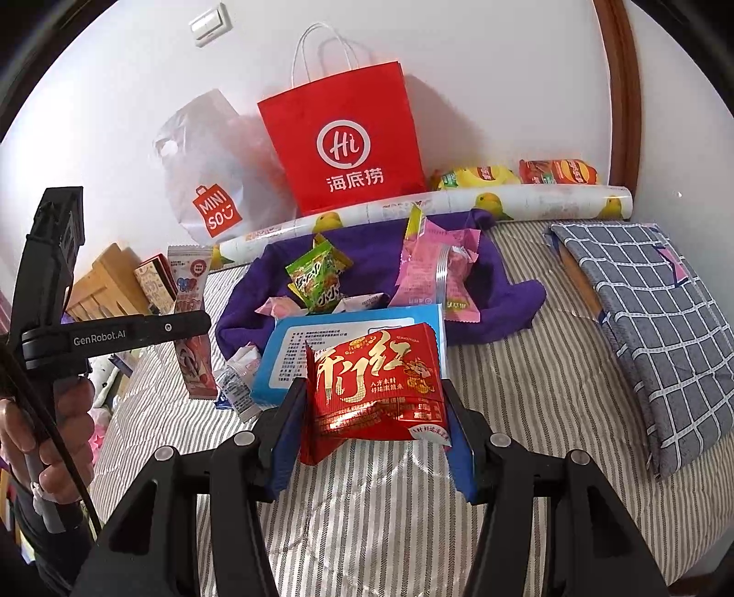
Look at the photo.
The actual distance between point (581, 261) and point (476, 510) is close to 10.8 inches.
The actual distance between point (414, 328) and point (400, 552) is close to 6.6 inches.
The actual distance between point (375, 127) and point (376, 528) is close to 18.8 inches.
Seen from the camera, point (376, 528) lies at a depth of 6.5 inches.
